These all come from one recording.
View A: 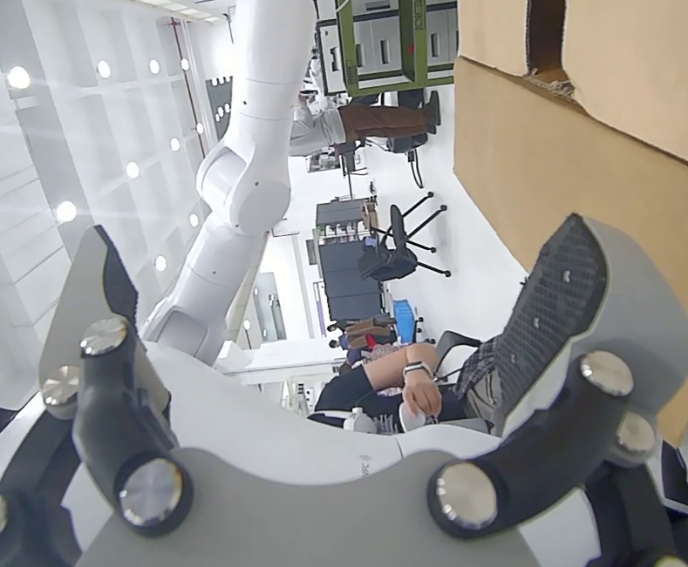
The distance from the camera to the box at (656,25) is 133mm.
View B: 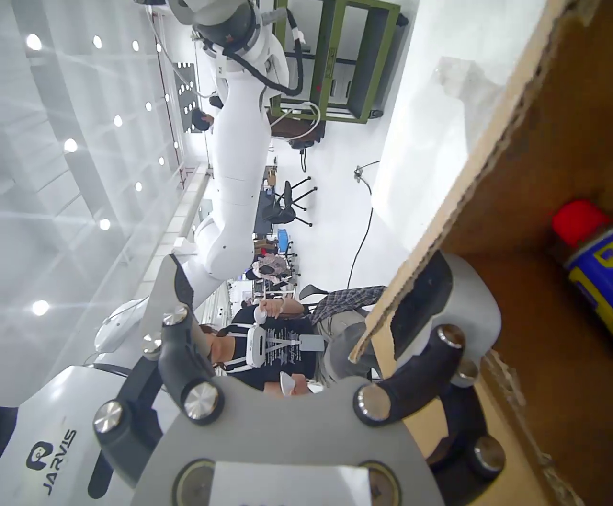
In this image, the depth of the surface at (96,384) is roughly 330mm.
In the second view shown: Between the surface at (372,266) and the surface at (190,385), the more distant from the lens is the surface at (372,266).
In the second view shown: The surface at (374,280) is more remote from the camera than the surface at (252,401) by 1747mm.
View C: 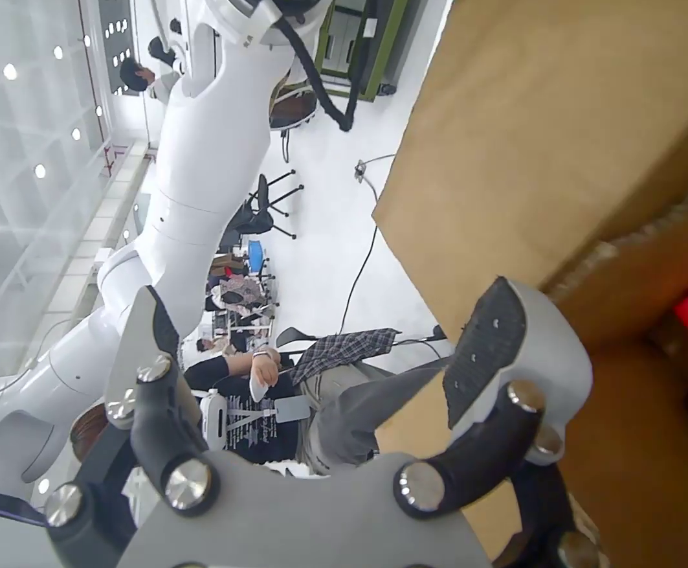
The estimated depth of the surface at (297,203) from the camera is 3156mm.
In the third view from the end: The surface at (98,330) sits 87mm from the camera.
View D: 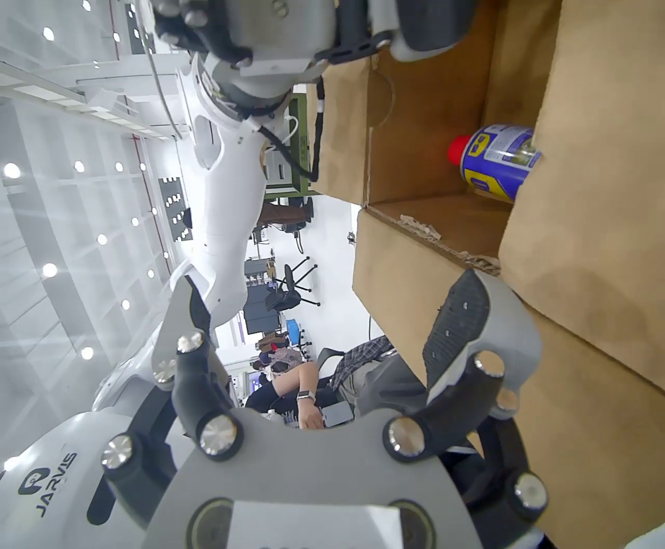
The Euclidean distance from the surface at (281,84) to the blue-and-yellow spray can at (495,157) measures 198mm.
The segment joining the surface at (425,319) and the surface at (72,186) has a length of 5779mm.
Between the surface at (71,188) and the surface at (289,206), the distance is 3879mm.
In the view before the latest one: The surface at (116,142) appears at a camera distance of 5167mm.
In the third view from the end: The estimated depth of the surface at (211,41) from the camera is 225mm.
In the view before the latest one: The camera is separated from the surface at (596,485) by 130mm.
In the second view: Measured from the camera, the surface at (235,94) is 287mm away.
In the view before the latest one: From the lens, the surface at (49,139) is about 3938mm away.
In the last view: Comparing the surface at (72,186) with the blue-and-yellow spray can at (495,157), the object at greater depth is the surface at (72,186).
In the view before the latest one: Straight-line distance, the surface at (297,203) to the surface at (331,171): 866mm.
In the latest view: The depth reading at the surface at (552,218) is 101mm.
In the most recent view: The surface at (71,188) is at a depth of 3857mm.
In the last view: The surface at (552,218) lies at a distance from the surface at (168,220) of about 7108mm.
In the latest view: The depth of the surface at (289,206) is 3048mm.
